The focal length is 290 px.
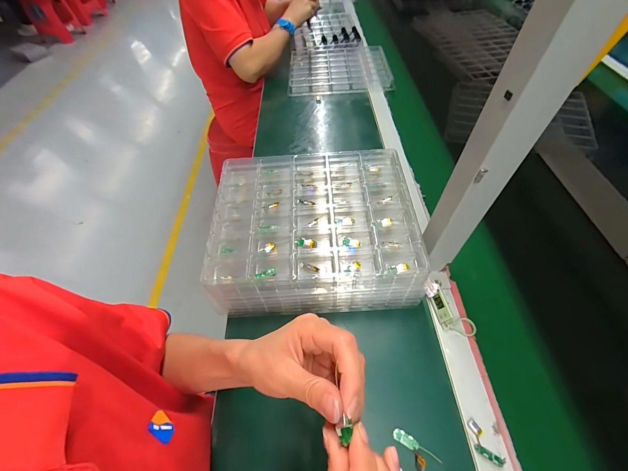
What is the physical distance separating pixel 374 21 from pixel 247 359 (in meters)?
1.373

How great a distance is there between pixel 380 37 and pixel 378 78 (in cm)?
51.9

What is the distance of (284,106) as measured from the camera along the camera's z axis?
0.780 m

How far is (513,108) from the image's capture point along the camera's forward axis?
0.783ft

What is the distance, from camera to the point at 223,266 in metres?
0.399

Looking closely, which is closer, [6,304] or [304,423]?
[6,304]

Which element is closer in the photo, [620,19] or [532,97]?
[620,19]

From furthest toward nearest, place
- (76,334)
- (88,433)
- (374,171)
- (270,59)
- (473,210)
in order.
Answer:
1. (270,59)
2. (374,171)
3. (473,210)
4. (76,334)
5. (88,433)

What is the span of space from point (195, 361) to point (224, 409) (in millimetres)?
99

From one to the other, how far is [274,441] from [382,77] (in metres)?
0.858

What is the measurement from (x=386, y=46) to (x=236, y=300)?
47.15 inches

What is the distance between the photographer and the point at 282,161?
0.494 metres

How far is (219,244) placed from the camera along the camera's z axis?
1.381ft

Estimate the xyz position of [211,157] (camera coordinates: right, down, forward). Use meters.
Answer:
(-0.428, -0.328, 1.201)

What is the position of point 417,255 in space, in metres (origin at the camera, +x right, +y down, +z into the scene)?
(0.140, 0.027, 0.386)

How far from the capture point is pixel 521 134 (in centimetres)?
25.5

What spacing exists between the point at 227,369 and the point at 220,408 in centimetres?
13.6

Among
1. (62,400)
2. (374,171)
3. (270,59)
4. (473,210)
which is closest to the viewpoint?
(62,400)

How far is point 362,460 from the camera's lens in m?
0.162

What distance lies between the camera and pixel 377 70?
0.813 m

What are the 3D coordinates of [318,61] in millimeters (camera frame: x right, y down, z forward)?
(13, -519, 853)

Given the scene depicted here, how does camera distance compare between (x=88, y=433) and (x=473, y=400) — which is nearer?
(x=88, y=433)

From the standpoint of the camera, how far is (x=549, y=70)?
0.213m
